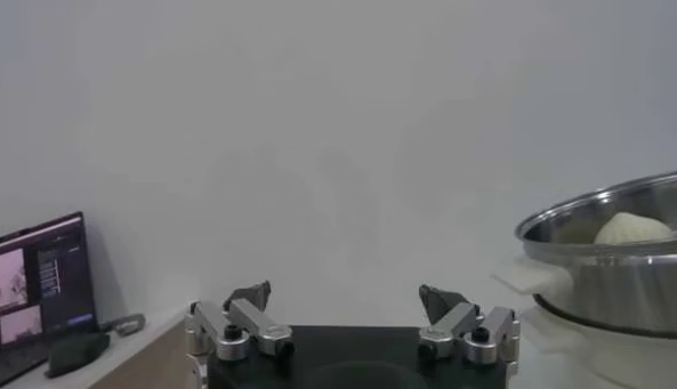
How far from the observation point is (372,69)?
0.709 meters

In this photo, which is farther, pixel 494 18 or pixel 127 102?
pixel 127 102

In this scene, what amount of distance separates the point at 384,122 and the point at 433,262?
11.12 inches

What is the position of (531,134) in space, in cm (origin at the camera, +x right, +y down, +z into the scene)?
(35.2, -11.0, 69.1)

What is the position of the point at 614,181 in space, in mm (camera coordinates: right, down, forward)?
(497, -23, 679)

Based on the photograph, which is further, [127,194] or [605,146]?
[127,194]

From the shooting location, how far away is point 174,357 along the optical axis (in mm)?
780

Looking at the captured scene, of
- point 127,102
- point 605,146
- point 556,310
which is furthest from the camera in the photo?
point 127,102

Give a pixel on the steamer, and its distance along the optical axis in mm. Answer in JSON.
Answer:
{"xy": [620, 256], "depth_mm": 290}

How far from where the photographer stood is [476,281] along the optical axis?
715mm

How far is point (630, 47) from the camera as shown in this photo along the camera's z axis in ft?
2.190

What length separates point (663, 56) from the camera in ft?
2.170

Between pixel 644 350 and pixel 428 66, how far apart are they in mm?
547

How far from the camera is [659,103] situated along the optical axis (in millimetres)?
665

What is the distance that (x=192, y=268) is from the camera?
760 mm

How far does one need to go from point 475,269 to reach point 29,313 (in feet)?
2.938

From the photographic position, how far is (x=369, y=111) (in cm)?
71.3

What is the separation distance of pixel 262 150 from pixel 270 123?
0.053 metres
